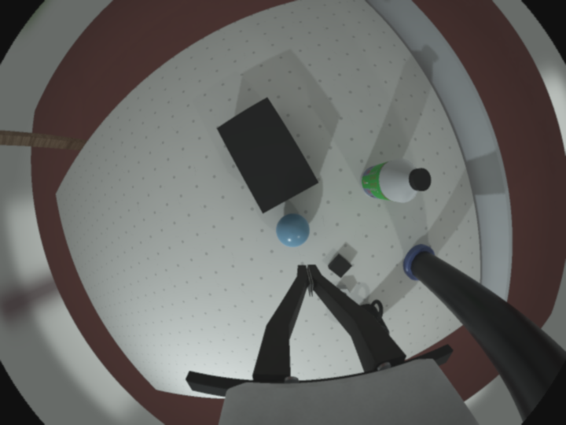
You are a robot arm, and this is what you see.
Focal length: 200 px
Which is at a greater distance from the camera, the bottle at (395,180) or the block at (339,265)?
block
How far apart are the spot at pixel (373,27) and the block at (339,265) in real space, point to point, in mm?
633
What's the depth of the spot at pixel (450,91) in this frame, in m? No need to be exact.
0.30
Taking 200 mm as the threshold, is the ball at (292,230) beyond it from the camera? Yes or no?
yes
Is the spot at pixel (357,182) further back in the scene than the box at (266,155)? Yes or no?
yes
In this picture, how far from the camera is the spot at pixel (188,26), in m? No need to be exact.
1.00
